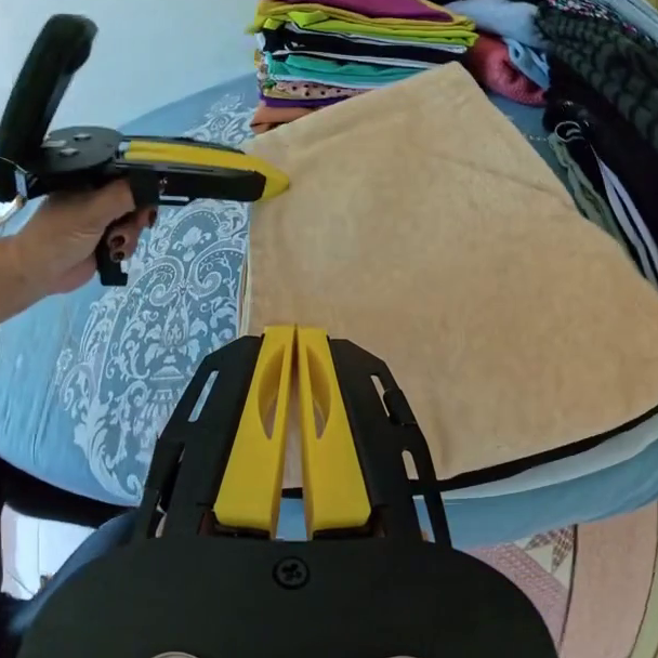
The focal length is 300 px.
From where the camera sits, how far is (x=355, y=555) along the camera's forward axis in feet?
0.154

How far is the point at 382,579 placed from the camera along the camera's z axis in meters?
0.043

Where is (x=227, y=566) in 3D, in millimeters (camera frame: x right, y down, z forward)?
(-17, 42, 42)

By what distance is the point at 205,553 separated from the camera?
0.043 m

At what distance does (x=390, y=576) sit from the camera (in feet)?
0.144

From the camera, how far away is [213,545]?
4.5cm

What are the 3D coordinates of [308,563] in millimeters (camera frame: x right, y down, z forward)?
(-2, 42, 45)

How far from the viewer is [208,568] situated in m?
0.041

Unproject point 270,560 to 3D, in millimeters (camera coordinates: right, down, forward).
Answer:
(-9, 41, 44)

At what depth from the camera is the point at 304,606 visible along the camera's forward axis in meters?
0.038

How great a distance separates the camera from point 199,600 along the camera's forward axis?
0.036m

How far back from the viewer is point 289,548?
47 millimetres
